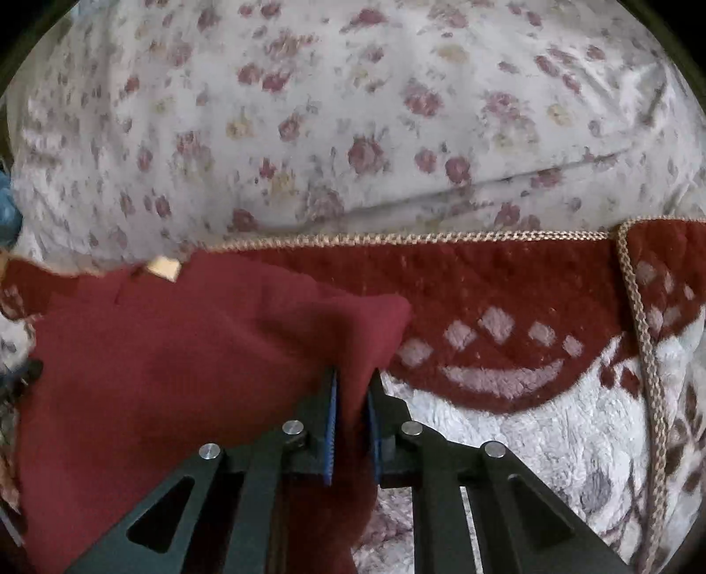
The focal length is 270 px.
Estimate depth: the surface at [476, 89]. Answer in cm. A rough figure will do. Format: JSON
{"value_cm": 14}
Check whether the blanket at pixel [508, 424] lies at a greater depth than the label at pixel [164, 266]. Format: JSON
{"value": false}
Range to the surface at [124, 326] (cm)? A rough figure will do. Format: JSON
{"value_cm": 16}
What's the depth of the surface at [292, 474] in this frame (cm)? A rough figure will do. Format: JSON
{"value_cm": 6}
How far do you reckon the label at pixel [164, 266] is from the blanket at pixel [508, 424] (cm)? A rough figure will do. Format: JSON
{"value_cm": 29}
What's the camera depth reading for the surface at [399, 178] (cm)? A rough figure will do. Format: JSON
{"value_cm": 18}
